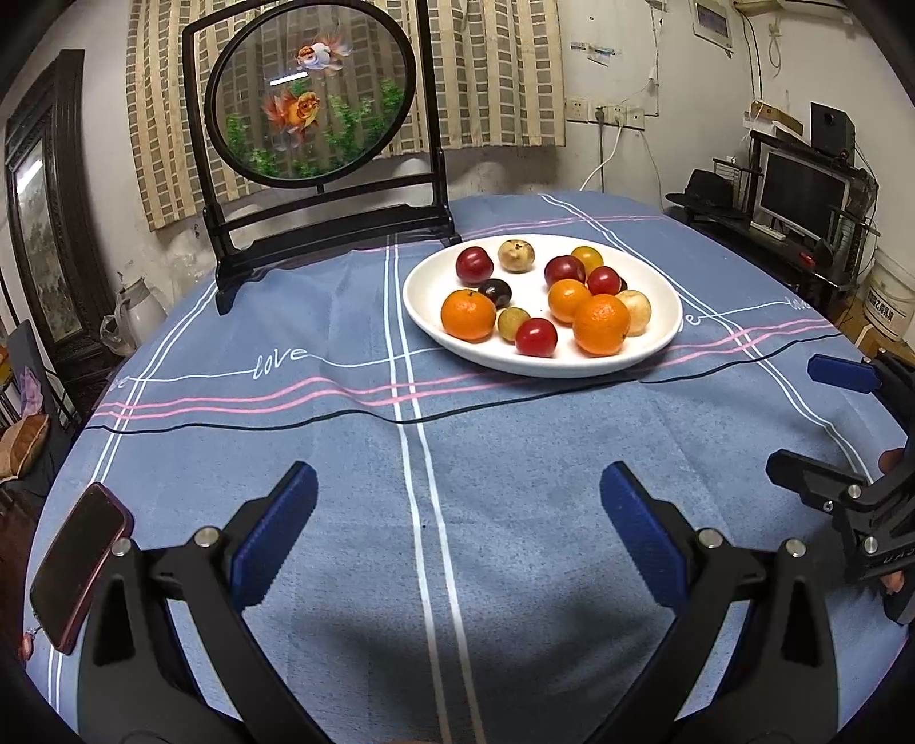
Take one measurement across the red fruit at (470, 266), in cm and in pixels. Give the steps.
Real size: about 3.7 cm
Endpoints: (458, 276), (488, 255)
Apparent size = sqrt((488 - 458)^2 + (276 - 255)^2) = 37 px
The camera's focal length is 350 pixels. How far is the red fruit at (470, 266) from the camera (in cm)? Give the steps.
Depth = focal length * real size / apparent size = 350 * 3.7 / 37 = 35.0 cm
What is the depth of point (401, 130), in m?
0.899
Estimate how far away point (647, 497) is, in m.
0.084
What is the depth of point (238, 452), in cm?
21.1
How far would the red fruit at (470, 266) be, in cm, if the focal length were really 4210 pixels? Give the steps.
Depth = focal length * real size / apparent size = 4210 * 3.7 / 37 = 421.0 cm
